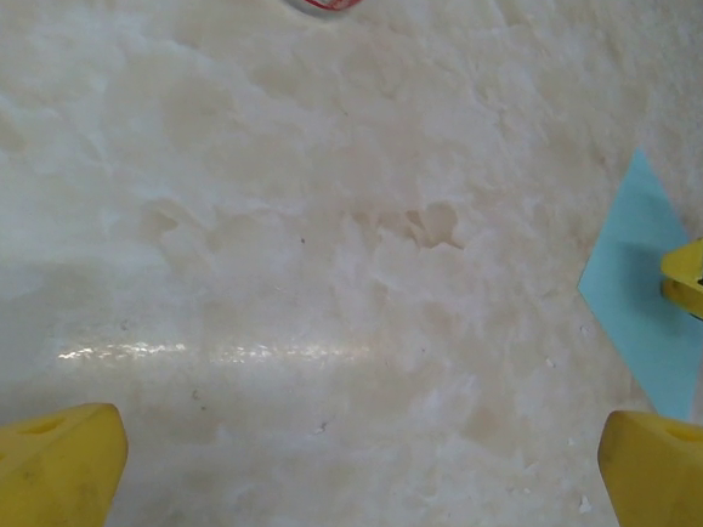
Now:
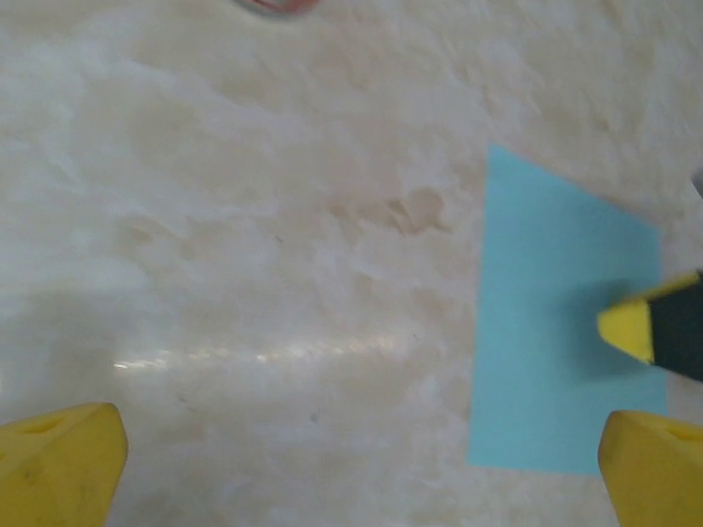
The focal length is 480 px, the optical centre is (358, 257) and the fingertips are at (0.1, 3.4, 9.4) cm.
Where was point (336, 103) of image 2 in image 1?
[366, 109]
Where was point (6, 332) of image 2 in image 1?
[26, 310]
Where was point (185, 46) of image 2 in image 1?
[224, 31]
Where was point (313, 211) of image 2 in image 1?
[337, 215]
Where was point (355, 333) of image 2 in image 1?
[367, 342]
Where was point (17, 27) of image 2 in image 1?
out of view
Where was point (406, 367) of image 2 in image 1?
[412, 380]
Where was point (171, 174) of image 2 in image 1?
[202, 161]
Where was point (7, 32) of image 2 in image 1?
out of view
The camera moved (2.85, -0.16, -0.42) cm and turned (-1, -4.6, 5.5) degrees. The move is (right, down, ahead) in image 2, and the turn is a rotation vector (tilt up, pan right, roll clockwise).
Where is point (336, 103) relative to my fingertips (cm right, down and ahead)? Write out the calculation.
Same point in image 1: (366, 109)
Lens distortion: small
With the camera's turn undone = (366, 109) rotated by (1, 4.6, -5.5) degrees = (390, 97)
Shift in x = 390 − 336 = 54 px
Pixels from centre = 390 − 358 = 32 px
Depth = (focal length × move right − pixels from centre × move ahead) ÷ shift = (480 × 2.85 − 32 × (-0.42)) ÷ 54 = (1368 − (-13.44)) ÷ 54 = 1381.44 ÷ 54 = 25.6 cm
Right of the camera = (x − centre x) × depth ÷ focal length = (336 − 358) × 25.6 ÷ 480 = -1.2 cm
Down from the camera = (y − centre y) × depth ÷ focal length = (103 − 257) × 25.6 ÷ 480 = -8.2 cm
Offset = (right, down, depth) − fingertips = (-1.2, -8.2, 25.6) − (0.1, 3.4, 9.4) = (-1.3, -11.6, 16.2) cm
If I closed now, would that point be between the fingertips? no
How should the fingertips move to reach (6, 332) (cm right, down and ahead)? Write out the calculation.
Same point in image 1: (26, 310)
Lens distortion: small
With the camera's turn undone = (26, 310) rotated by (1, 4.6, -5.5) degrees = (86, 327)
Shift in x = 86 − 6 = 80 px
Pixels from centre = 86 − 358 = -272 px
Depth = (focal length × move right − pixels from centre × move ahead) ÷ shift = (480 × 2.85 − (-272) × (-0.42)) ÷ 80 = (1368 − 114.24) ÷ 80 = 1253.76 ÷ 80 = 15.7 cm
Right of the camera ≈ -11.7 cm
Down from the camera ≈ 2.5 cm
Offset = (right, down, depth) − fingertips = (-11.7, 2.5, 15.7) − (0.1, 3.4, 9.4) = (-11.8, -0.9, 6.3) cm
If I closed now, would that point be between the fingertips? no
